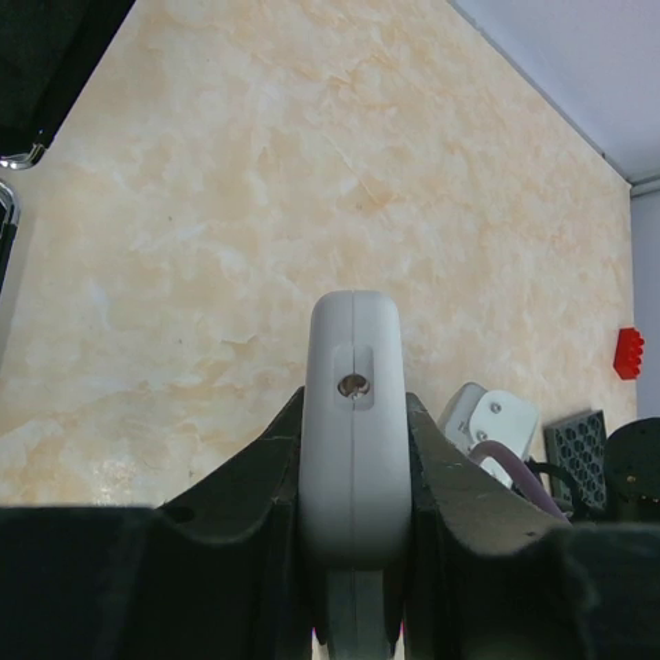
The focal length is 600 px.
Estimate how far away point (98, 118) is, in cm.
32.5
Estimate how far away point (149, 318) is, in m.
0.332
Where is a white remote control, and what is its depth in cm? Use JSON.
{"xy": [355, 337], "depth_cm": 10.6}
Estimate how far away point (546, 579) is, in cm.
4.2
